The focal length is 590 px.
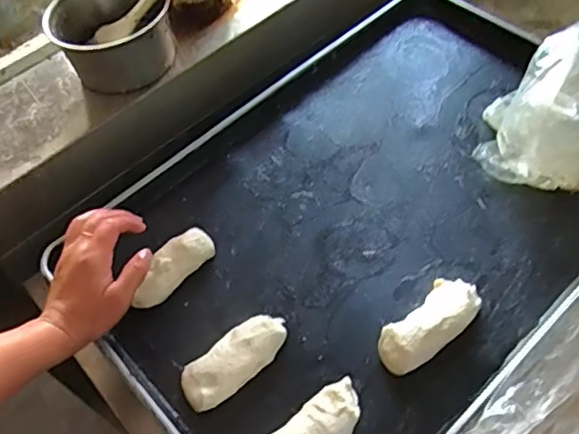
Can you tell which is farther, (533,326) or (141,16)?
(141,16)

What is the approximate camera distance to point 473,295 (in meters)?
0.524

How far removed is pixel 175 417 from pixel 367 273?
222mm

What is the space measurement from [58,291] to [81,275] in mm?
27

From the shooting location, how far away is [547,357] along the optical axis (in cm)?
48.3

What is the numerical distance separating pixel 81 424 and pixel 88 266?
95.1cm

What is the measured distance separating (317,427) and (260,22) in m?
0.470

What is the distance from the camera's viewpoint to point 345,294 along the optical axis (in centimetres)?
56.6

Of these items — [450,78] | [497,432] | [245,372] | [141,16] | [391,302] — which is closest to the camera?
[497,432]

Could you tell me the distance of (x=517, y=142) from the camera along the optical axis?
59.3 centimetres

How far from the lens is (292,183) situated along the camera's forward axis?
0.642 m

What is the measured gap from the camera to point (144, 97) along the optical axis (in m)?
0.647

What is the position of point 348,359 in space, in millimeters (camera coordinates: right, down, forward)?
(53, 128, 527)

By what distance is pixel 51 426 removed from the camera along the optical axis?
1304 mm

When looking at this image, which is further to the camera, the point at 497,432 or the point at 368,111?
the point at 368,111

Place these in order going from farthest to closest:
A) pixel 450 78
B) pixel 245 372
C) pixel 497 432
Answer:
pixel 450 78, pixel 245 372, pixel 497 432

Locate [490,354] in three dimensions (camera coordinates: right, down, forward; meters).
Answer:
(0.176, 0.120, 0.512)

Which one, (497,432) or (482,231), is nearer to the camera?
(497,432)

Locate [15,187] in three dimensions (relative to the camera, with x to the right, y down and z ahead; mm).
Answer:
(-274, -29, 586)

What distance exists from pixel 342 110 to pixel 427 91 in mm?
108

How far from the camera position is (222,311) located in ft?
1.844

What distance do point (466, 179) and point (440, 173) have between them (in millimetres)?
28

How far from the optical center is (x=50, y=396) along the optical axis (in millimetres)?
1308
